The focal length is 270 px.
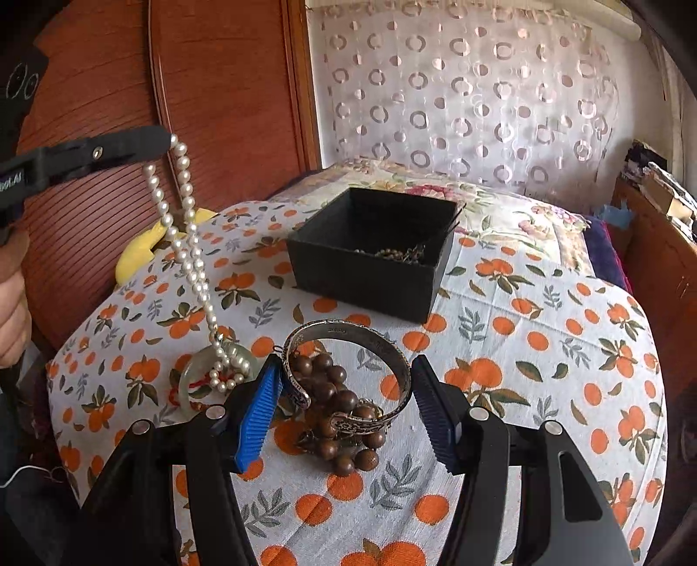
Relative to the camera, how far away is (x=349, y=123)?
6.278ft

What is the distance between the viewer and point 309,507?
116mm

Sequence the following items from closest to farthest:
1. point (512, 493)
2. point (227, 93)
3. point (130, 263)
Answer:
point (512, 493) → point (130, 263) → point (227, 93)

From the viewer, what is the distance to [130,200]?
624 millimetres

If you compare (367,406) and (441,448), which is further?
(367,406)

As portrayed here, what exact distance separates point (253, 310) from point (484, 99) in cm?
201.7

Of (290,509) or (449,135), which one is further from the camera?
(449,135)

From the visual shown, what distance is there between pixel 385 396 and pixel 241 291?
0.593ft

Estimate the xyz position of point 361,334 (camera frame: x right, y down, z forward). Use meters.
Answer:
(0.008, 0.021, 0.139)

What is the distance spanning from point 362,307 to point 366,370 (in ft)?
0.205

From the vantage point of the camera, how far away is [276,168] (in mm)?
1156

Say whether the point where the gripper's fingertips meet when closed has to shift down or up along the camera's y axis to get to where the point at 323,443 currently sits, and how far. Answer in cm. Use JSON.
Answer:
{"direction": "down", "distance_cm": 4.9}

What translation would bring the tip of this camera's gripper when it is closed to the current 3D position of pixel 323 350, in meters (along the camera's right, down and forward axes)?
(-0.019, 0.007, 0.073)

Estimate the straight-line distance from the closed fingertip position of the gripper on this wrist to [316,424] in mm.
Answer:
49

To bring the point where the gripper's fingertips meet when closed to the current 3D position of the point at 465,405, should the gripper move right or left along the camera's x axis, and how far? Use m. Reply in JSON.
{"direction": "right", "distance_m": 0.039}

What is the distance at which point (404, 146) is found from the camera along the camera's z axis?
1.855 metres

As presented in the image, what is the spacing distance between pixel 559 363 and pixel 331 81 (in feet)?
7.853

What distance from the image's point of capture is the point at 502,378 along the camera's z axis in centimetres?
16.5

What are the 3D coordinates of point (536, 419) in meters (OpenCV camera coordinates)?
(0.130, 0.086, 0.135)

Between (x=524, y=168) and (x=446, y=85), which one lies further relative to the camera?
(x=524, y=168)

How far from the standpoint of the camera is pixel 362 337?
140mm

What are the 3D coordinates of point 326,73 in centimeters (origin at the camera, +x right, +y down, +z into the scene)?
(-17.1, -182.1, 166.5)

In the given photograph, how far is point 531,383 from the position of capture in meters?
0.156

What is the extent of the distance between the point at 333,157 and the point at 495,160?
1380 millimetres

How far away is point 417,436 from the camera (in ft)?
0.475

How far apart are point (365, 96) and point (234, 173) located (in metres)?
1.431

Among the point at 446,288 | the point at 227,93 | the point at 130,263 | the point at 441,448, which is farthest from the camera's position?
the point at 227,93
